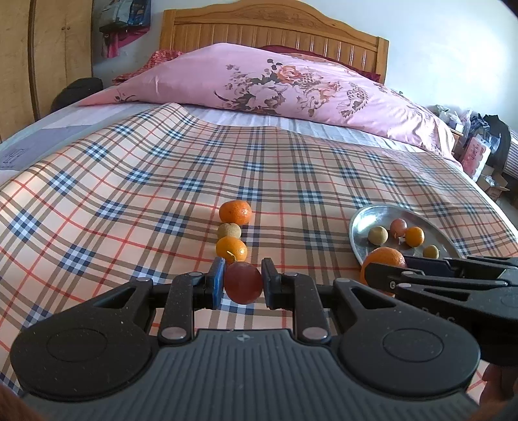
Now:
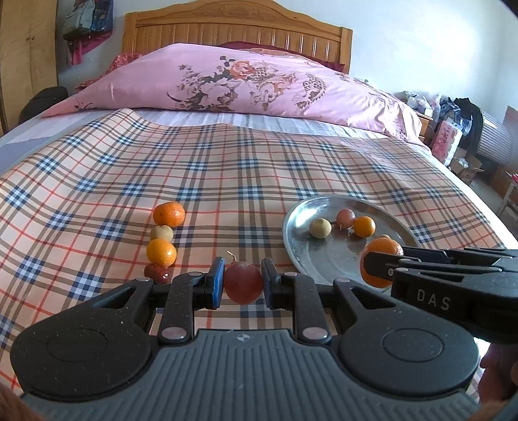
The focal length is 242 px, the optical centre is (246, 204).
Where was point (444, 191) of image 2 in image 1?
[479, 208]
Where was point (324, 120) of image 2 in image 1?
[366, 131]
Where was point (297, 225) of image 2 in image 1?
[358, 231]
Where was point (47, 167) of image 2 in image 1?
[96, 154]
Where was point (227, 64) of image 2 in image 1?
[274, 67]
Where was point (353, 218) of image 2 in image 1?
[405, 227]
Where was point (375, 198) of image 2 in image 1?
[420, 210]
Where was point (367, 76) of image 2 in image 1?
[401, 87]
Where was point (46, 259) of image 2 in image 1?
[97, 250]
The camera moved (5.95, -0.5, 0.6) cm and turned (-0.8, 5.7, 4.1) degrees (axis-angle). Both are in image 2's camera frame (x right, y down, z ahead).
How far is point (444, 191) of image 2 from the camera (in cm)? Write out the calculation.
Same point in image 1: (479, 208)
Lens distortion: too large to triangulate
Estimated depth ≈ 41.2 cm
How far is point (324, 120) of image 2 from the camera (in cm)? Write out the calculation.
Same point in image 1: (366, 131)
Lens distortion: too large to triangulate
Estimated depth ≈ 85.2 cm
